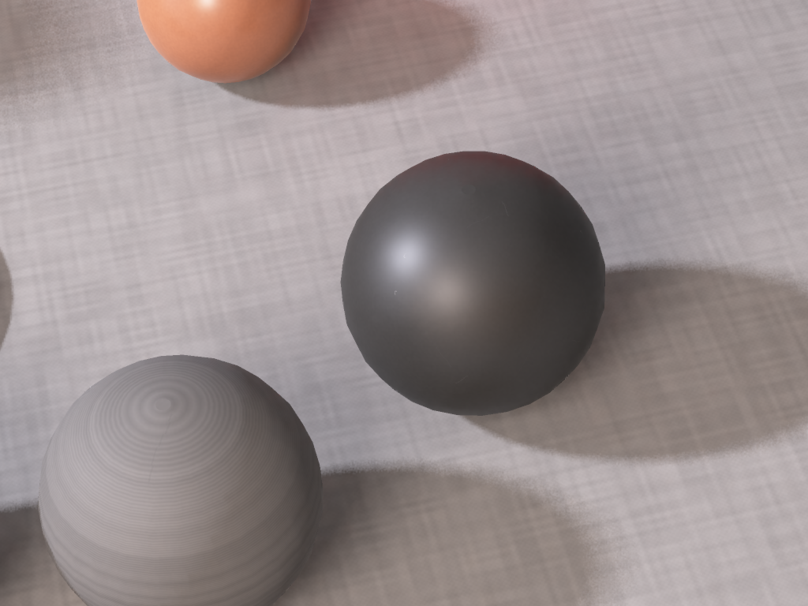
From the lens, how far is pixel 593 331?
0.520 meters

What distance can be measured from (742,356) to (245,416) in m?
0.129

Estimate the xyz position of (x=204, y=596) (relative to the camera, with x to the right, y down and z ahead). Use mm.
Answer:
(-38, 56, 471)

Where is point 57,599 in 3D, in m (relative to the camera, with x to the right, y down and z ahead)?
(-0.072, 0.062, 0.512)

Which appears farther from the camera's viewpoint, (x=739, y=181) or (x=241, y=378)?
(x=739, y=181)

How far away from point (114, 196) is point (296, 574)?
14.0cm

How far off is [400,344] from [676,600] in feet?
0.253

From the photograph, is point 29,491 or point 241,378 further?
point 29,491

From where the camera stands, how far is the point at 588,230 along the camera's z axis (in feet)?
1.695

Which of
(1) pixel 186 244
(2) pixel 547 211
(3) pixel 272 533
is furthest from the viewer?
(1) pixel 186 244

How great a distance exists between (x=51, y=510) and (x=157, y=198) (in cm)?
13.2

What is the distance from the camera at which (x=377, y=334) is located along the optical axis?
1.676 feet

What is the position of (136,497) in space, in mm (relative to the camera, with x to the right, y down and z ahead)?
(-50, 37, 465)

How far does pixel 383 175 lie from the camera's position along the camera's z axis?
23.30 inches

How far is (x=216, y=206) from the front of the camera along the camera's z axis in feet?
1.929

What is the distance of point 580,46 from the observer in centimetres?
61.9

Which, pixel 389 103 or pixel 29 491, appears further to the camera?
pixel 389 103

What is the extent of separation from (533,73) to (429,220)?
0.394ft

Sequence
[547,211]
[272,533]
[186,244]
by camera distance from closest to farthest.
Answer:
1. [272,533]
2. [547,211]
3. [186,244]

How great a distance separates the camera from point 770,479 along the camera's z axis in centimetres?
52.3

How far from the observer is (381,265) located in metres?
0.507

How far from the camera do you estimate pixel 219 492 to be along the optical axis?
46.6 centimetres
